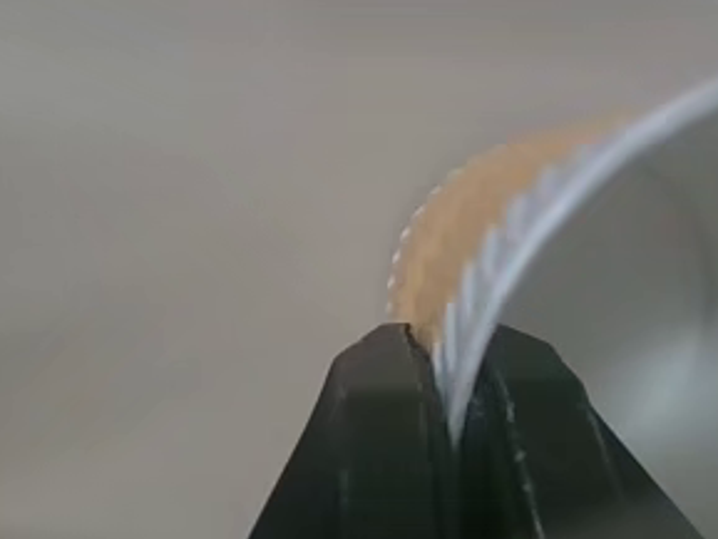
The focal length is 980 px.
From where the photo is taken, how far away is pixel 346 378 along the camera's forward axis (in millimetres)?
79

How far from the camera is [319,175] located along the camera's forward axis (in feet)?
0.58

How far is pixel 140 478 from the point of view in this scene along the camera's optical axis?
0.17m

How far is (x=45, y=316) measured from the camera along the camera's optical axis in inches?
6.56

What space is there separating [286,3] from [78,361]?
72mm

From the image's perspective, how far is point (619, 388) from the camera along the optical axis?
0.15 metres

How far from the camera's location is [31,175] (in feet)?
0.54

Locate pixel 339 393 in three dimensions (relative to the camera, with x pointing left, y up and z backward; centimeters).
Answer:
(0.2, -1.0, -7.7)

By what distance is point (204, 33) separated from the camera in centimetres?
17.0

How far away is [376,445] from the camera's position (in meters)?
0.07

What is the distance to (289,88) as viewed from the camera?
0.17 meters

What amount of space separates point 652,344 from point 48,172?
0.333ft

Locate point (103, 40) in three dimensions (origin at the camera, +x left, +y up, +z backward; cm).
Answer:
(4.3, 3.9, -16.6)

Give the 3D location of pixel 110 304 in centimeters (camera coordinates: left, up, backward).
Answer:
(4.3, -0.6, -16.9)

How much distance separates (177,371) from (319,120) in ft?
0.17
